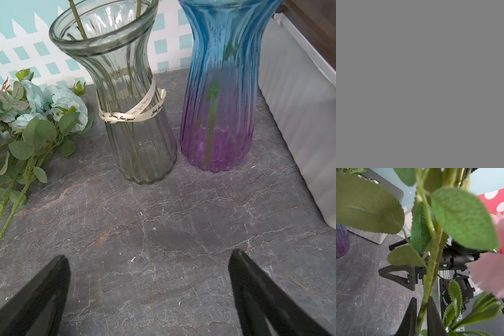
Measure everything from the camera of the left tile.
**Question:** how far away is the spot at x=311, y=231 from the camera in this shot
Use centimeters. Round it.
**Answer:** about 26 cm

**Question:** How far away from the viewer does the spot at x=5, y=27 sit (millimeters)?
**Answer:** about 398 mm

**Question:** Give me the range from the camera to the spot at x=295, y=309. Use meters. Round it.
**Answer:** about 0.07 m

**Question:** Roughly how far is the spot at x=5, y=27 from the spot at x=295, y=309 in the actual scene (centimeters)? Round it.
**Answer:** about 65 cm

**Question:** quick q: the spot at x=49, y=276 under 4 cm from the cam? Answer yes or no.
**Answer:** no

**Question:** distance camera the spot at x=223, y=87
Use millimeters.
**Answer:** about 209 mm

